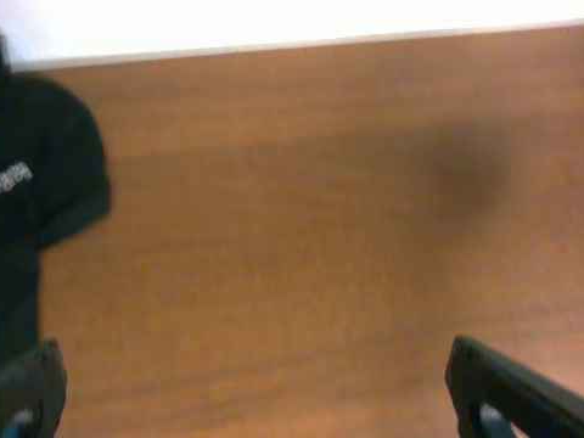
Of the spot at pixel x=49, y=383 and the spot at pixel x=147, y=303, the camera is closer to the spot at pixel x=49, y=383.
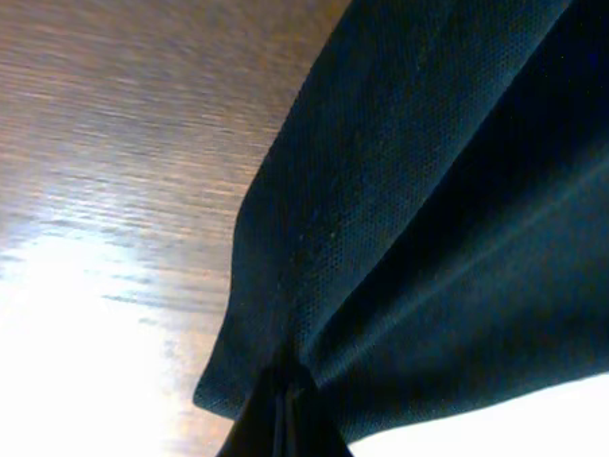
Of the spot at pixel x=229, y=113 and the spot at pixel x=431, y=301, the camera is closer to the spot at pixel x=229, y=113.
